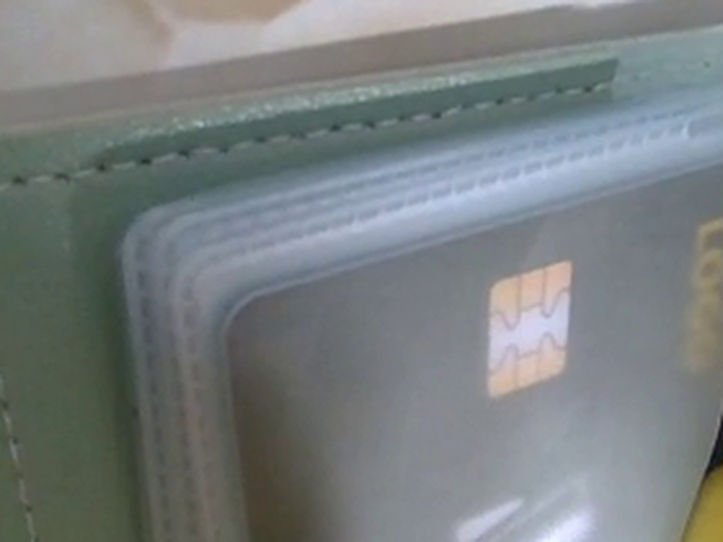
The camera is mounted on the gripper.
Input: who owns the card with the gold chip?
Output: Can't tell who owns it from this photo.
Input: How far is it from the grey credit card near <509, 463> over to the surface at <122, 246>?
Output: roughly 4.1 cm
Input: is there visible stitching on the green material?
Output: yes, there is
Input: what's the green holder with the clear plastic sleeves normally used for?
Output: storing and carrying cards
